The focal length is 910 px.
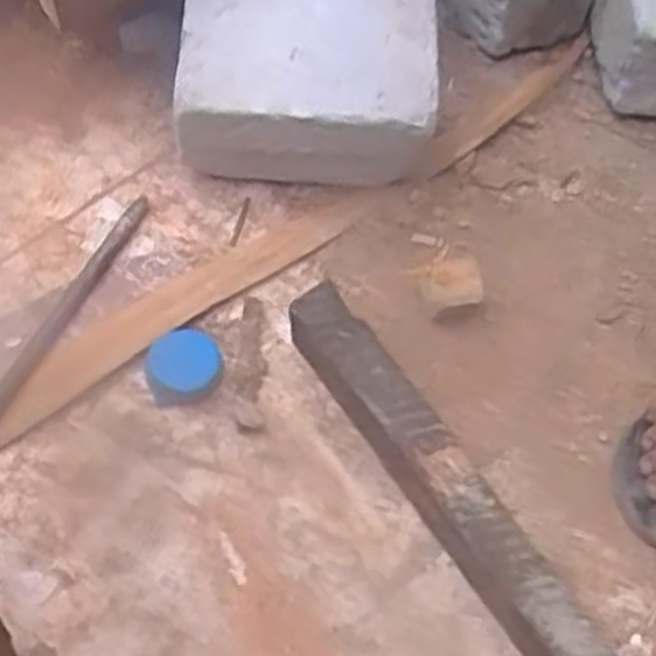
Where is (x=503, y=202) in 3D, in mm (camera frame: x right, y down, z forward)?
(144, -103, 762)

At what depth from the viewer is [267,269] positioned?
72.9cm

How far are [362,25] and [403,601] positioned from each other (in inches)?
16.79

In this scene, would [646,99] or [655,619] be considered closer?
[655,619]

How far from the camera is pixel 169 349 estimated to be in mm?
693

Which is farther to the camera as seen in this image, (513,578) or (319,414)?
(319,414)

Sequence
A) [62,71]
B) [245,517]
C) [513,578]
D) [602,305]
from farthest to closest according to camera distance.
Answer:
[62,71] → [602,305] → [245,517] → [513,578]

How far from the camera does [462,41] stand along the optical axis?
853 millimetres

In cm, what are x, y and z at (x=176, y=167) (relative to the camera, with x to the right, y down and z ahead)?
(-12.7, -13.5, 76.5)

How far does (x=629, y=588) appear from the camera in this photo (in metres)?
0.625

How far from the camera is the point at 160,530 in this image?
2.088 ft

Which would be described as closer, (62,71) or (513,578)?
(513,578)

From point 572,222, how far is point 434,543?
0.293m

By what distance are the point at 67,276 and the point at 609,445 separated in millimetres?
433

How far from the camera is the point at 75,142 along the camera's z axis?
2.565 ft

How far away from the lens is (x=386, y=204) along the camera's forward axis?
762 millimetres

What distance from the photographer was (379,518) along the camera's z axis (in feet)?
2.106

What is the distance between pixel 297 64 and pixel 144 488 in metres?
0.336

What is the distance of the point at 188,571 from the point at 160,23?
45.6 cm

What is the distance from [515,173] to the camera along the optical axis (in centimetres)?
76.7

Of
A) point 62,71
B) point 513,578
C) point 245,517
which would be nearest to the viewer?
point 513,578

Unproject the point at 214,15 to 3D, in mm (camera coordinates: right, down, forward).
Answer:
(-88, -241, 707)

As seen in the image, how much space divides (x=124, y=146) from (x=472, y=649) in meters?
0.487
